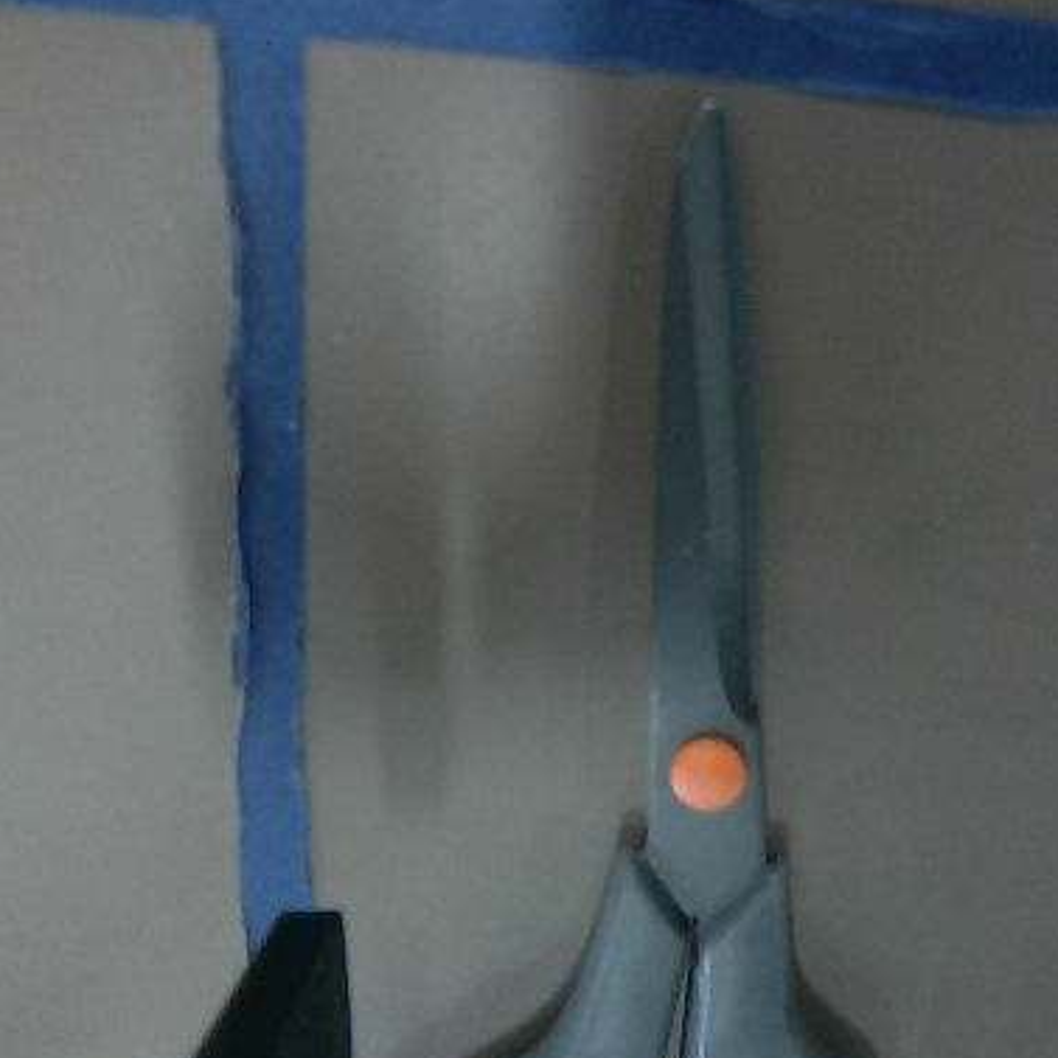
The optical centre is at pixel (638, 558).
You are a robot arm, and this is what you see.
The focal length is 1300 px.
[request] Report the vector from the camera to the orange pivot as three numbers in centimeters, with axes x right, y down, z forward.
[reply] (1.0, 2.8, 17.1)
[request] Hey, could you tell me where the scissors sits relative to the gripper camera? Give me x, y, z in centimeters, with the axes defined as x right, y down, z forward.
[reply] (0.8, 5.5, 18.4)
